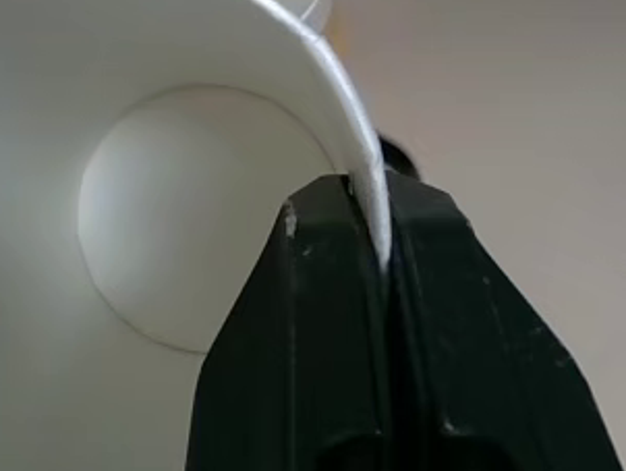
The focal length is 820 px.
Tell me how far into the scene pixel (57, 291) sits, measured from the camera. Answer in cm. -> around 15 cm
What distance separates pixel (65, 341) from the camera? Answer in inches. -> around 6 in
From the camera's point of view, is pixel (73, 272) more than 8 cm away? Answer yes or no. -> yes
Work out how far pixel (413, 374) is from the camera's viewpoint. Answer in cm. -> around 7 cm
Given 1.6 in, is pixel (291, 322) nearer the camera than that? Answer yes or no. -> no
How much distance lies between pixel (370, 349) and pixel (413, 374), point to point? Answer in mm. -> around 4 mm
